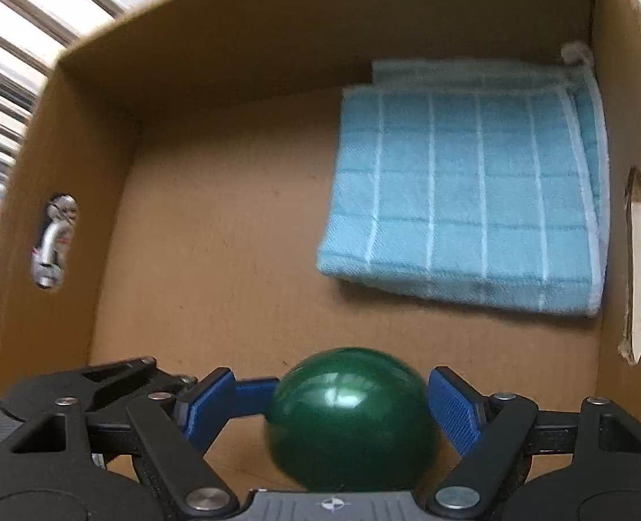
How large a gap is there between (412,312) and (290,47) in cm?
17.6

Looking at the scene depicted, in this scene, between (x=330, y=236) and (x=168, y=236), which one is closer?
(x=330, y=236)

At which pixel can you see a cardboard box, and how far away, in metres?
(280, 54), 0.254 metres

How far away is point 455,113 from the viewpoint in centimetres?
23.3

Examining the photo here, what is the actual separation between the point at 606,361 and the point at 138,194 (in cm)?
35.1

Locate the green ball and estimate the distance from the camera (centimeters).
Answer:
(351, 418), 12.7 centimeters

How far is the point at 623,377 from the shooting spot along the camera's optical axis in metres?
0.129

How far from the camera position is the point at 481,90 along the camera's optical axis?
0.758 feet

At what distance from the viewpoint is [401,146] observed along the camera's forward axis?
23.8cm

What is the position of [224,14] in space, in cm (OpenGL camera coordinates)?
(-5.7, 14.5, -21.7)

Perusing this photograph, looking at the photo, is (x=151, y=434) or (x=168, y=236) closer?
(x=151, y=434)

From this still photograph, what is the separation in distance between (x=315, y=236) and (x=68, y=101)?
0.232 m

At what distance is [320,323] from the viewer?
0.781 feet

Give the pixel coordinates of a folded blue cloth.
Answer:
(469,192)

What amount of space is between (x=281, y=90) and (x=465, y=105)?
0.436ft

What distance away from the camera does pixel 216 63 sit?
26.7 centimetres

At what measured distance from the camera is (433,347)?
0.681 ft

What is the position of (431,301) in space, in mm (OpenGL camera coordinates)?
(57, -21, -214)

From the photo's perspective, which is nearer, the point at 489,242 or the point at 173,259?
the point at 489,242

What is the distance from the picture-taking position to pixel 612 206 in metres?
0.165
